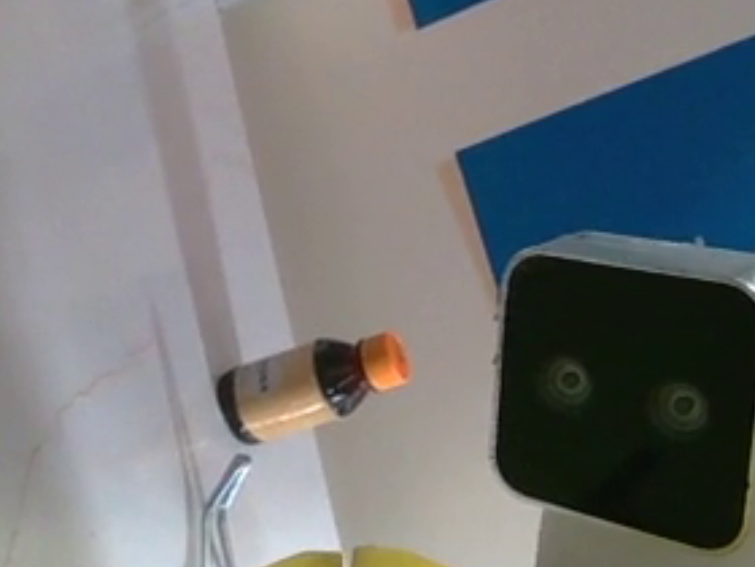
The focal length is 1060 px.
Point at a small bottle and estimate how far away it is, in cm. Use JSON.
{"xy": [308, 387], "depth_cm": 56.0}
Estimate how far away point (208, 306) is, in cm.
61.6
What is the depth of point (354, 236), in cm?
81.3
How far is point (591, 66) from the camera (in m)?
0.782
